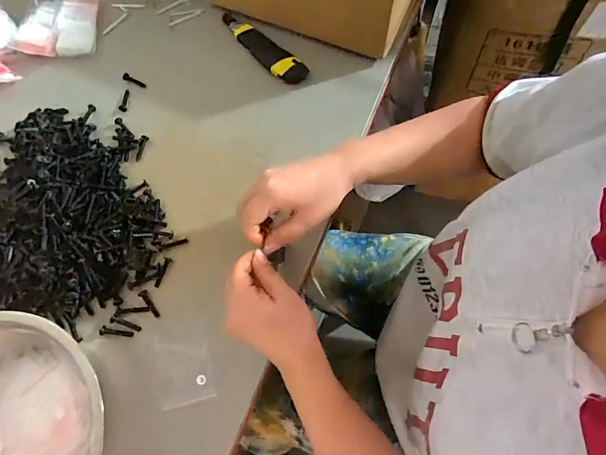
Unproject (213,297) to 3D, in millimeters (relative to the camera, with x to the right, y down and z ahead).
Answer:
(-108, 84, 448)

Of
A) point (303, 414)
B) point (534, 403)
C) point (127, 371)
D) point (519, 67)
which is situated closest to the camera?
point (534, 403)

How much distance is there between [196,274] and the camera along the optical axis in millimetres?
457

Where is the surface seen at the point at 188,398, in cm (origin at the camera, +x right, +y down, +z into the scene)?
(-12.6, 18.8, 41.1)

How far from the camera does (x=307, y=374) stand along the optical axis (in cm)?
34.4

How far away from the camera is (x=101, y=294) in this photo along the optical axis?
0.451 meters

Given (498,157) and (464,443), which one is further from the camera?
(498,157)

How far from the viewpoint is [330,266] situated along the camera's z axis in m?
0.609

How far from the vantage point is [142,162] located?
1.716 ft

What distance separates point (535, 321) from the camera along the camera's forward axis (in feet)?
0.867

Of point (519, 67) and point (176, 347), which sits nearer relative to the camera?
point (176, 347)

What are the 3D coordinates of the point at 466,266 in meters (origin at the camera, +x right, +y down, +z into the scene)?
(0.145, 0.035, 0.330)

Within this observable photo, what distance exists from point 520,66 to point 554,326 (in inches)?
23.71

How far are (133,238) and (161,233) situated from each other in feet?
0.114

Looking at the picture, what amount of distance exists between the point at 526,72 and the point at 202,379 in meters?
0.736

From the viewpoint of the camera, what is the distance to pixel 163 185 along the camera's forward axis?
50.5cm

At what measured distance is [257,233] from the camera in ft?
1.254

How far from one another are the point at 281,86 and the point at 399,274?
1.105ft

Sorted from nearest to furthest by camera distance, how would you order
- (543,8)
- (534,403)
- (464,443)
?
(534,403)
(464,443)
(543,8)

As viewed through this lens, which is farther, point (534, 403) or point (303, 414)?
point (303, 414)

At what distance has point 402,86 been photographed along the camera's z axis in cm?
132.3

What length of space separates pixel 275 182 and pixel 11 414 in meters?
0.381

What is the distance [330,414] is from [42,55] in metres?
0.671
